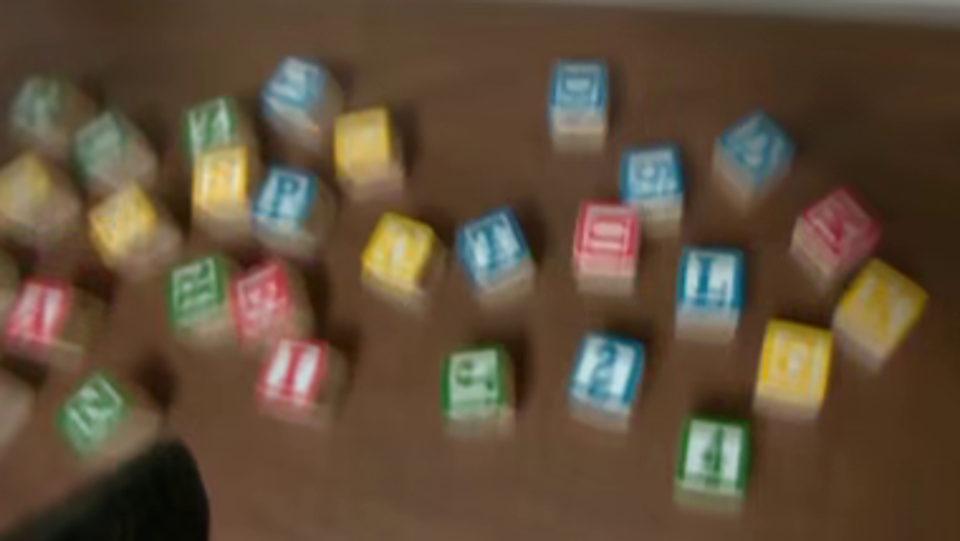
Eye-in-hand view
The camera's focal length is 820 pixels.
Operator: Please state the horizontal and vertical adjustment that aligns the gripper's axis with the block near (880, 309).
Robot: right by 13.3 cm and down by 14.2 cm
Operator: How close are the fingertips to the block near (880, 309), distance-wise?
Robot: 31.9 cm
